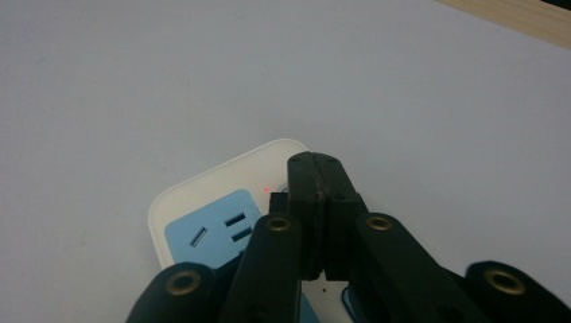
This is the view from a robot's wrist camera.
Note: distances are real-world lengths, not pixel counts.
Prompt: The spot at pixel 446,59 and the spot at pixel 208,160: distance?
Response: 167 mm.

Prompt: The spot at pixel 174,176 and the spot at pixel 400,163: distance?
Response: 118 mm.

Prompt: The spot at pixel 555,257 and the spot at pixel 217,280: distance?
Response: 150 mm.

